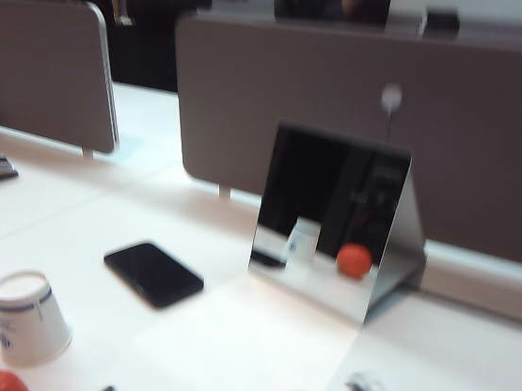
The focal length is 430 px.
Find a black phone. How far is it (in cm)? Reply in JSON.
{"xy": [160, 279], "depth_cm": 60.5}
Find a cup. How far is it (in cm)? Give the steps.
Location: (34, 334)
Endpoints: (24, 270), (39, 362)
Apparent span = sqrt((39 - 24)^2 + (362 - 270)^2) = 93 px
Real span ≈ 10.1 cm
Depth = focal length * real span / apparent span = 430 * 10.1 / 93 = 46.7 cm
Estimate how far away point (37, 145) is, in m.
1.107
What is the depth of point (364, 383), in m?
0.470
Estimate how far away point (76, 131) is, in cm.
101.7
